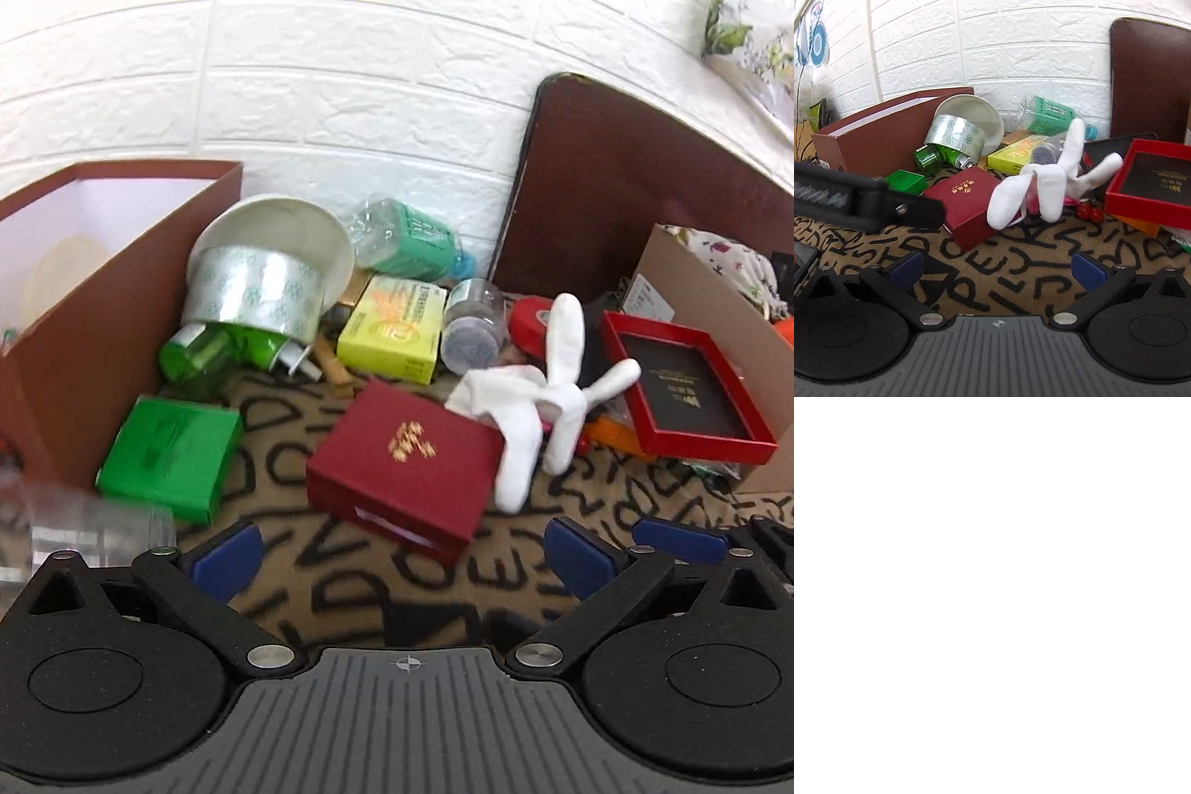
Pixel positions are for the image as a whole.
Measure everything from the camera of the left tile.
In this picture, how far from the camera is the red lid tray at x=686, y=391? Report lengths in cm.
27 centimetres

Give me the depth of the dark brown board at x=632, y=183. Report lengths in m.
0.41 metres

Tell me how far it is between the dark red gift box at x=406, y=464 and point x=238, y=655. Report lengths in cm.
15 centimetres

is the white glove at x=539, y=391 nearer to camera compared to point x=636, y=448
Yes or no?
yes

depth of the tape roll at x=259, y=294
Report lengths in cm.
25 centimetres

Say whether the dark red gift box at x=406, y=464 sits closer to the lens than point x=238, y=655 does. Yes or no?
no

